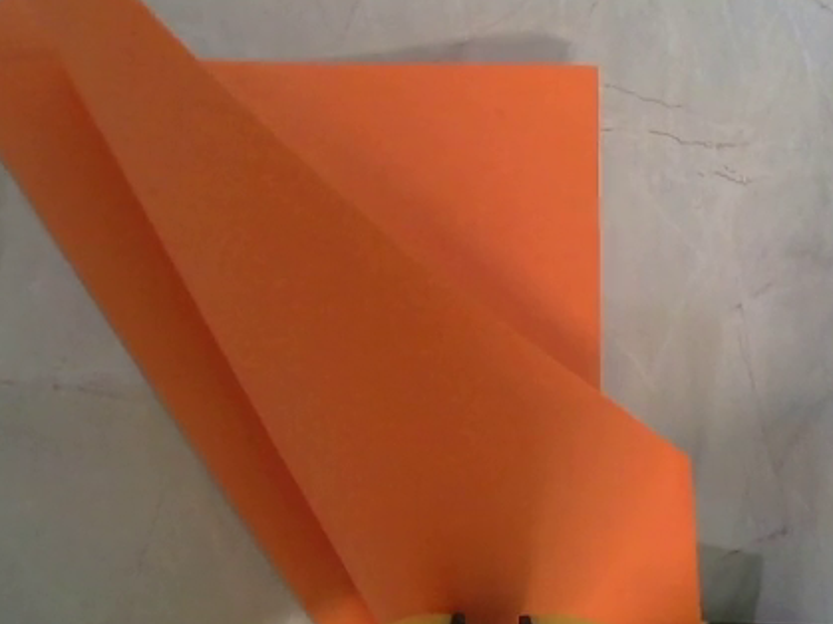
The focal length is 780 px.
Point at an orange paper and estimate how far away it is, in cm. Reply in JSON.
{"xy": [340, 257], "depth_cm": 7.9}
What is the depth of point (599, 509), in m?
0.100
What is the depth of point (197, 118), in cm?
7.1
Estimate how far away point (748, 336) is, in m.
0.155
